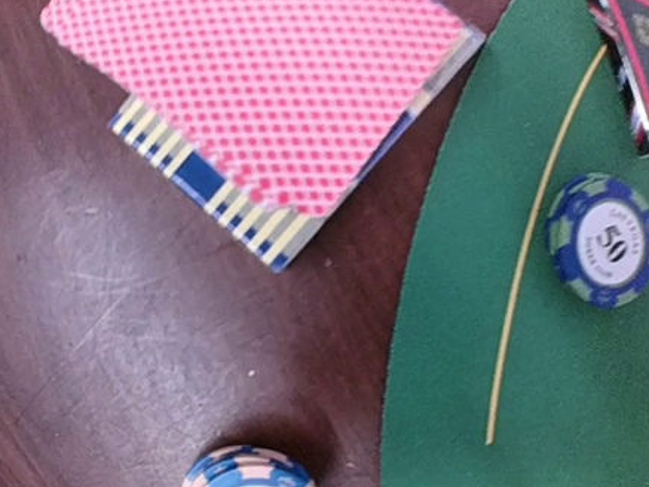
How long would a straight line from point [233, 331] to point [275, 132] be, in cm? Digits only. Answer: 6.5
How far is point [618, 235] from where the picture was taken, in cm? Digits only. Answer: 14.1
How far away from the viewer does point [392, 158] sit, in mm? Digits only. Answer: 153
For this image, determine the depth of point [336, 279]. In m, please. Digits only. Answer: 0.152
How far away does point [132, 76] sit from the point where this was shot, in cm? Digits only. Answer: 11.5
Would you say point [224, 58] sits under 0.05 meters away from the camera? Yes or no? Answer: No.
